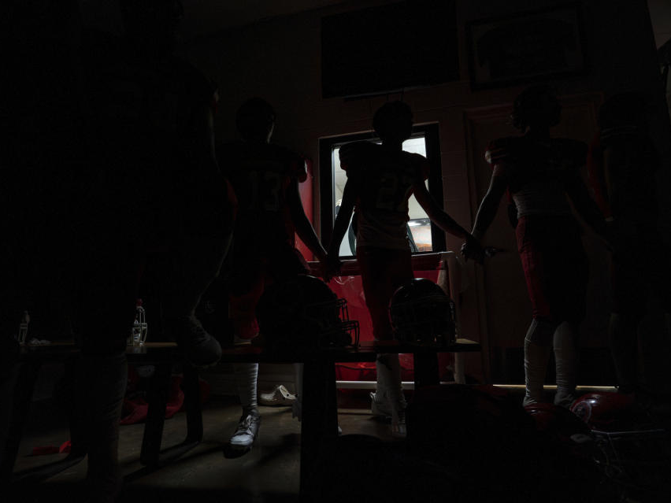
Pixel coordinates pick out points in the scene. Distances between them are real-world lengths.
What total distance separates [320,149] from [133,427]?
2.92 m

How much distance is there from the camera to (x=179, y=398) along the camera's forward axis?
2761 mm

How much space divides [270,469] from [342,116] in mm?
3258

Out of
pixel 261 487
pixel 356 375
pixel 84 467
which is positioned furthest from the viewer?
pixel 356 375

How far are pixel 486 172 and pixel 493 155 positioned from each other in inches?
49.8

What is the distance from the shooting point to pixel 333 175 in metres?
3.79

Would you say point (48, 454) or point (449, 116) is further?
point (449, 116)

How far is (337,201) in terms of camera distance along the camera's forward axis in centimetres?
476

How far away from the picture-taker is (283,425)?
7.51 ft

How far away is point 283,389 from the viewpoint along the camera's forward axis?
2957 mm

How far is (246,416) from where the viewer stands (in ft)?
6.70

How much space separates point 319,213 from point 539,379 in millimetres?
2475

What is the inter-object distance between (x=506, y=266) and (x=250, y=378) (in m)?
2.37

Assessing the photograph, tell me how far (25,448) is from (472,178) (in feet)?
12.2

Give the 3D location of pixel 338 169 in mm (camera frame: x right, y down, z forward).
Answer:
(41, -1043, 4530)

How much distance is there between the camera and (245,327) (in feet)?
6.73

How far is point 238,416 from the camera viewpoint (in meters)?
2.56

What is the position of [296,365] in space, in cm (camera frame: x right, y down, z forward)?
(-23, 69, 217)

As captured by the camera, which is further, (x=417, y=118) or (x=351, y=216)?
(x=417, y=118)

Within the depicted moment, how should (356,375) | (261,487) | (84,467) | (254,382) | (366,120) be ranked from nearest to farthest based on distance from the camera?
1. (261,487)
2. (84,467)
3. (254,382)
4. (356,375)
5. (366,120)

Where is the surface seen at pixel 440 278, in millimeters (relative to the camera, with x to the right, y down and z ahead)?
(844, 210, 2849)

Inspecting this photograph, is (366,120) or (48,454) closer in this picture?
(48,454)

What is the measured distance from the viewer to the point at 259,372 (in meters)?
3.45
